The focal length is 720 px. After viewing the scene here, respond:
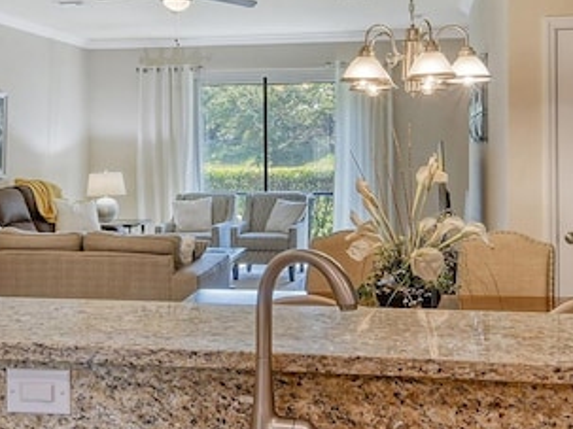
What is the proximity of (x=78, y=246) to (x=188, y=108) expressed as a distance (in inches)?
171

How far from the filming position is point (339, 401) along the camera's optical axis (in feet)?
3.69

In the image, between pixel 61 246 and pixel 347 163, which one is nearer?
pixel 61 246

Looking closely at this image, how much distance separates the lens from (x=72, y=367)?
118 cm

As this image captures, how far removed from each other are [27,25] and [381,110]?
12.3 feet

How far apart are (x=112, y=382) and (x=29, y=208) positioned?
594cm

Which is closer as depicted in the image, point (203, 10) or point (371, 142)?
point (203, 10)

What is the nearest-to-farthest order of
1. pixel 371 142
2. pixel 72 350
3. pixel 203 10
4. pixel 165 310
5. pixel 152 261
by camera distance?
pixel 72 350
pixel 165 310
pixel 152 261
pixel 203 10
pixel 371 142

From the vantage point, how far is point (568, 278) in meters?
3.71

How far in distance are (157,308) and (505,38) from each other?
283 cm

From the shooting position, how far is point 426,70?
2.59m

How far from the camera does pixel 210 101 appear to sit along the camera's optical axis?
8.33m

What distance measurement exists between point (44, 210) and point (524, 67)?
4.78 m

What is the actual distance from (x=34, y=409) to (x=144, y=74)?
7331mm

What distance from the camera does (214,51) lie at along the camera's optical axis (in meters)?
8.20

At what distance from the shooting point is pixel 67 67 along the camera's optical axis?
26.2ft

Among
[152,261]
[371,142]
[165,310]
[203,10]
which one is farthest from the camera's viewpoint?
[371,142]

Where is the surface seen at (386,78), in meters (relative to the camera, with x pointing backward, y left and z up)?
(-2.90, -0.41, 0.56)

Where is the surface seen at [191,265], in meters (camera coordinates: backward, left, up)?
(-4.19, 0.55, -0.29)

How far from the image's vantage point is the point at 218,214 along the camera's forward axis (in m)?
7.78

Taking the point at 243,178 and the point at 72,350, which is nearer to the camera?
the point at 72,350

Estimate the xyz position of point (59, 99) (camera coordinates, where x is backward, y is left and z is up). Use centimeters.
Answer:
(-784, 251, 128)

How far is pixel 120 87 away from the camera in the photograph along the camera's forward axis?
8.40 meters
